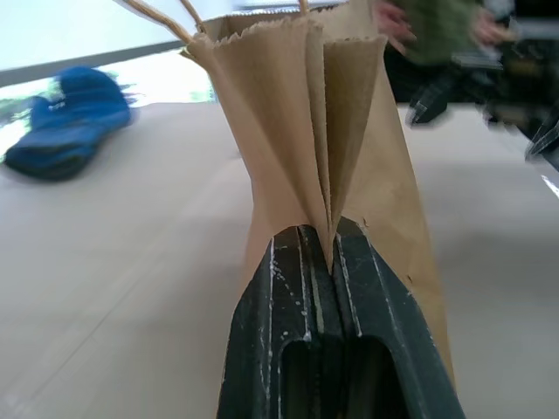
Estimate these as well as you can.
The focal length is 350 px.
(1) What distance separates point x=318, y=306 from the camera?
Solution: 61 mm
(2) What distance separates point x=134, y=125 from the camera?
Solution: 632 mm
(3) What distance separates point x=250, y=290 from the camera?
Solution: 66 mm
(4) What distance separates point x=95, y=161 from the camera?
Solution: 485 mm
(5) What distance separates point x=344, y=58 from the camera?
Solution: 64 mm
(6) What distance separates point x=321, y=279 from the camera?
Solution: 65 mm
